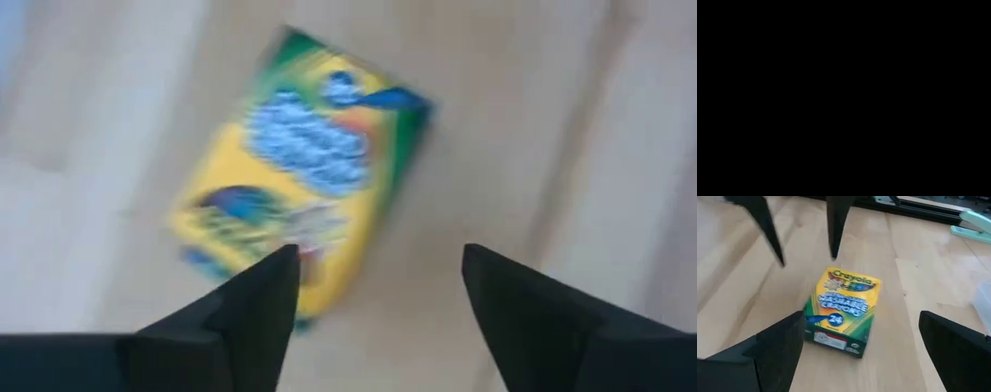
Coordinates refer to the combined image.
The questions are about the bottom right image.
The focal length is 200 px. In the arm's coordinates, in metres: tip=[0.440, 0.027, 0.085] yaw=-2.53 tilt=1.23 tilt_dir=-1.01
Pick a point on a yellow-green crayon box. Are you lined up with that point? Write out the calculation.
Yellow-green crayon box: pixel (842, 311)
Going straight down, the gripper lands at: (839, 386)
Gap right in the picture ≈ -0.001 m
Gap up in the picture ≈ 0.061 m
Picture right, in the arm's axes = (cos(yaw), sin(yaw)) = (cos(-2.53), sin(-2.53)) = (-0.819, -0.574)
Picture up, in the arm's axes = (-sin(yaw), cos(yaw)) = (0.574, -0.819)
Move = gap right · picture right + gap up · picture up = -0.001 · (-0.819, -0.574) + 0.061 · (0.574, -0.819) = (0.036, -0.049) m
Goal = tip + move = (0.440, 0.027) + (0.036, -0.049) = (0.476, -0.022) m
Length of the move = √(0.036² + (-0.049)²) = 0.061 m
Lined up (within 0.02 m)? 0.061 ≥ 0.02, so no
